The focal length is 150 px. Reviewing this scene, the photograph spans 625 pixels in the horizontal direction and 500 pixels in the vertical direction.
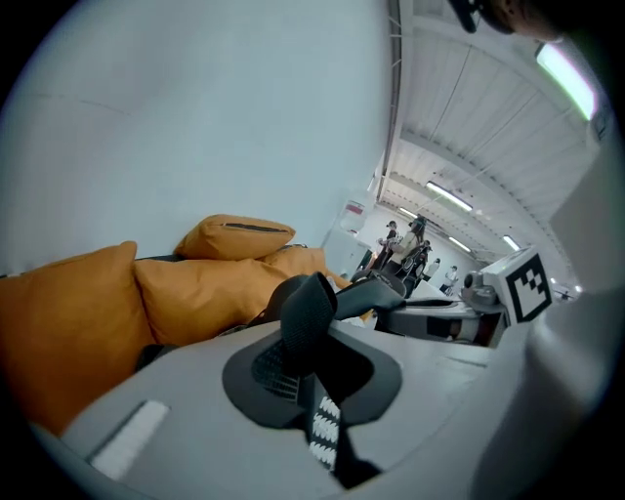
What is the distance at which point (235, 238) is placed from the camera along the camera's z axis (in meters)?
0.313

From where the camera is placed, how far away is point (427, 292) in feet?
12.509

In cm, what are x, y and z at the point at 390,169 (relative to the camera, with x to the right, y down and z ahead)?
(205.0, -200.0, 326.0)

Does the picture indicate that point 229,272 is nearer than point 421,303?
No

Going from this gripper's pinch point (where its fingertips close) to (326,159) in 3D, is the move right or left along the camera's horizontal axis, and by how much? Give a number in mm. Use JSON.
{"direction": "right", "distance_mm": 90}

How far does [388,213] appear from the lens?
5.334 m

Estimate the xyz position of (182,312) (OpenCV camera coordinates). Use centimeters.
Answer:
(-21.0, 10.8, 18.4)

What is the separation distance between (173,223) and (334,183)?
104.7cm

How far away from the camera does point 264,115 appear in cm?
34.2

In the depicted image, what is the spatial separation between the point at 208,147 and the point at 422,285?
19.016ft

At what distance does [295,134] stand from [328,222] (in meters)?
0.976

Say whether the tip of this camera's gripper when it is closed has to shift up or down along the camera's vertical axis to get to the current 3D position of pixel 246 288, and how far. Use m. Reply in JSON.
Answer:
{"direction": "down", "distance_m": 0.047}

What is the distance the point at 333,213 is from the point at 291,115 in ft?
3.446

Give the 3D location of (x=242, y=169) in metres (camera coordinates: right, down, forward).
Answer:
(-0.203, -0.234, 0.391)

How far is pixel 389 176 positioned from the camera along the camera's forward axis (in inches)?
144.91

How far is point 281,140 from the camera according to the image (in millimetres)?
454

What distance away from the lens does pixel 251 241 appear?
36.7 centimetres

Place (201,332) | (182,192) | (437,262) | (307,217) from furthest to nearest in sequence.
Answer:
(437,262)
(307,217)
(182,192)
(201,332)

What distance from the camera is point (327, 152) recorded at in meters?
0.770

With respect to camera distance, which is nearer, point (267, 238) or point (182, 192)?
point (182, 192)

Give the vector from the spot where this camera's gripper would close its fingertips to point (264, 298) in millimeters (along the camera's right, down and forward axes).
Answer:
(-133, 86, 270)

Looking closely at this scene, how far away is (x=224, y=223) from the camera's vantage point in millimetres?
279

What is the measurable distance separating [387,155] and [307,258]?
3513 mm

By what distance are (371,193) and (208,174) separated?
1448 mm

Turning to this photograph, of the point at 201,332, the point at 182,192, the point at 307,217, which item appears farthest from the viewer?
the point at 307,217

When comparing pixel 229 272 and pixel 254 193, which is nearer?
pixel 229 272

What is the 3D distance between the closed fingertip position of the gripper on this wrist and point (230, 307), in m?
0.251
